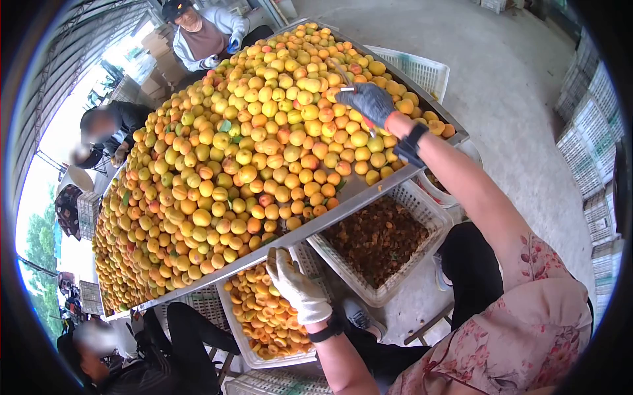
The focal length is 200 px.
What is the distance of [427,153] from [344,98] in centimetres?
18.1

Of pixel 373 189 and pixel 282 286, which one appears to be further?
pixel 373 189

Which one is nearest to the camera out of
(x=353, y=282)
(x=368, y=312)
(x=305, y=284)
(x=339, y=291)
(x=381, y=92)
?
(x=305, y=284)

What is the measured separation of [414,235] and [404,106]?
1.584 feet

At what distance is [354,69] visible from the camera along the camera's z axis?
1.777ft

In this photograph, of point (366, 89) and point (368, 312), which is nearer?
point (366, 89)

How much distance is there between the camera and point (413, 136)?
297mm

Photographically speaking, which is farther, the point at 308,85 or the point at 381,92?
the point at 308,85

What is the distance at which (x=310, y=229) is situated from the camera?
432mm

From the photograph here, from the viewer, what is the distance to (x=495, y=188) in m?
0.215

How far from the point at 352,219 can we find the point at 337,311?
0.497 m

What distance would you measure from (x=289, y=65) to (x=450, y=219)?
0.652 metres

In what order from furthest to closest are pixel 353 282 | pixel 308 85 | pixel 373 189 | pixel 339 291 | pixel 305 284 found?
pixel 339 291 → pixel 353 282 → pixel 308 85 → pixel 373 189 → pixel 305 284

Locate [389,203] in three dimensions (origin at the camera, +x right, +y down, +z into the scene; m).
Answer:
(0.278, 0.065, 0.790)

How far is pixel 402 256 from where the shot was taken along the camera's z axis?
67.5 cm

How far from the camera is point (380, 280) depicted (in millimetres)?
696

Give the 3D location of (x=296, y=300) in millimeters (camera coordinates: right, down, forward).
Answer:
(-39, 180, 288)

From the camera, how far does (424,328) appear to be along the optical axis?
23.44 inches

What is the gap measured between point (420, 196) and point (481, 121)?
0.721 metres

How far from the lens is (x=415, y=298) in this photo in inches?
25.82

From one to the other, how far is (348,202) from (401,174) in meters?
0.130

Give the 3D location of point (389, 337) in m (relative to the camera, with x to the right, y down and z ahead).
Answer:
(0.278, 0.609, 0.621)

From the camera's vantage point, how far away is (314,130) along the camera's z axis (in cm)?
50.8
